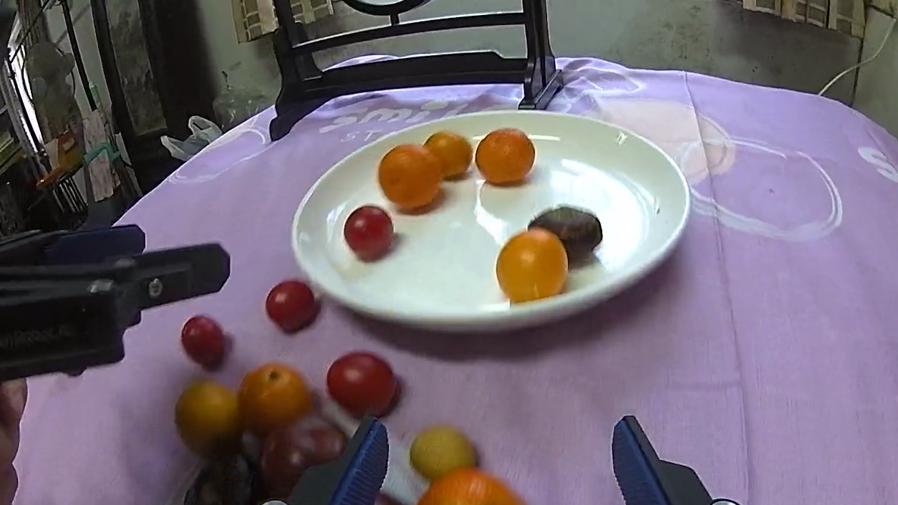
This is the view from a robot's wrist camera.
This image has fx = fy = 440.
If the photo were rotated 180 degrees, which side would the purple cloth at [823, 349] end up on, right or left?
Left
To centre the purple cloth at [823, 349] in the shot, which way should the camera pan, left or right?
Right
